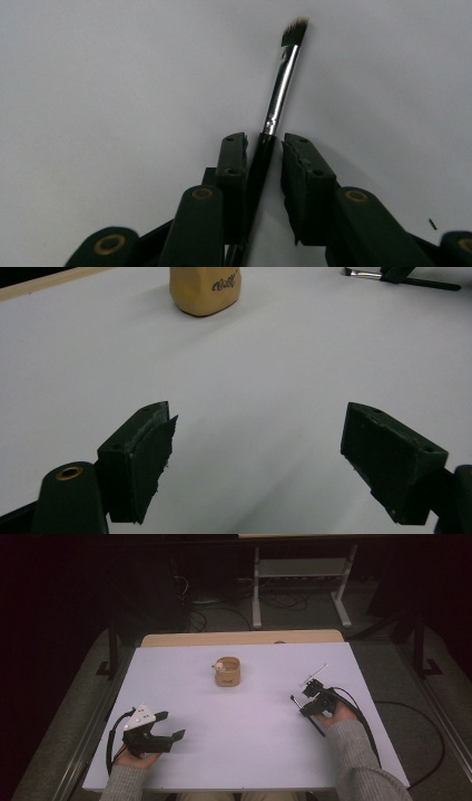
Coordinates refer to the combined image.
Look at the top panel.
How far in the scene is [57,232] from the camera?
117 millimetres

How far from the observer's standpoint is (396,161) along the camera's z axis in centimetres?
10.9

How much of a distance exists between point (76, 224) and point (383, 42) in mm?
163

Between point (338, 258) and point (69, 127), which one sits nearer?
point (338, 258)

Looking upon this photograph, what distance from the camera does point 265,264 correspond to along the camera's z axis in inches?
4.29

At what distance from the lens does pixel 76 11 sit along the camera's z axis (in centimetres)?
12.6

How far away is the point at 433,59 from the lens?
0.369ft

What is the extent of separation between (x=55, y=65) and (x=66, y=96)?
1.7 cm

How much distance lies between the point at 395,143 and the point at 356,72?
3.6 cm

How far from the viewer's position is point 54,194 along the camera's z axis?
4.66 inches

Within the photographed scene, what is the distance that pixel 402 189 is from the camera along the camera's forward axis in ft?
0.355

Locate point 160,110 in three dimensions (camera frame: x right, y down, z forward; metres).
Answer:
(-0.035, -0.011, 0.119)

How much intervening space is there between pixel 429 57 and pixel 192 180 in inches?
4.72

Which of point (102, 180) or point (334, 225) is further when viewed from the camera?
point (102, 180)

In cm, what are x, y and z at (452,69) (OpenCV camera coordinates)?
(9.7, -2.8, 11.2)

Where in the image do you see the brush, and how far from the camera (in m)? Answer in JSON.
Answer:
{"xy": [283, 82], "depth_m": 0.116}

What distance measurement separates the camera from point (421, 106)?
0.111 metres
